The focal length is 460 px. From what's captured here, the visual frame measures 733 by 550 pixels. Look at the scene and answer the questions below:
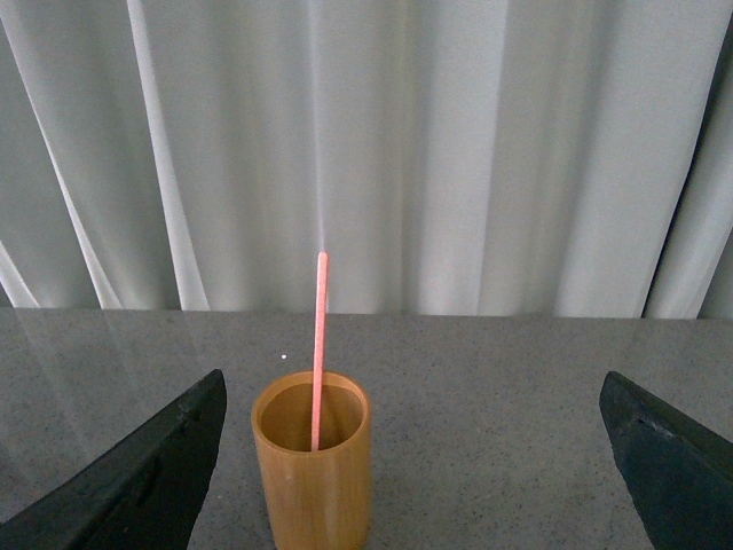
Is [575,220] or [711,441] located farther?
[575,220]

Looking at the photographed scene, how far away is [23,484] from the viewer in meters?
0.41

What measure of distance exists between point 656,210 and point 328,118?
1.351ft

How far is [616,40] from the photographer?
1.533 feet

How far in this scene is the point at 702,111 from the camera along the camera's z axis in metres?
0.50

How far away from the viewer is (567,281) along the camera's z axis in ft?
2.03

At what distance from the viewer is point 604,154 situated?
1.719 feet

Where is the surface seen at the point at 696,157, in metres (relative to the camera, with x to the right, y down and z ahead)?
(0.395, -0.148, 0.541)

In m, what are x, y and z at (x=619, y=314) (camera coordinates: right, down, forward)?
(0.349, 0.046, 0.629)

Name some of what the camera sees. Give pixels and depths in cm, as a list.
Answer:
- holder (313, 463): 28.2 cm
- chopstick (317, 344): 33.6 cm

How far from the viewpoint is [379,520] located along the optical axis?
37.5cm

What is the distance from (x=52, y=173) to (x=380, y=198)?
16.71 inches

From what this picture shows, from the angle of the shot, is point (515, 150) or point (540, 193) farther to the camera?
point (540, 193)

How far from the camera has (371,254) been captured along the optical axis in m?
0.60

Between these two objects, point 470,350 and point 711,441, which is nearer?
point 711,441

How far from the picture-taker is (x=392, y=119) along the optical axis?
0.52m

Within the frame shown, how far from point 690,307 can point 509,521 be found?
0.44 metres

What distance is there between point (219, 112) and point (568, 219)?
0.45 metres
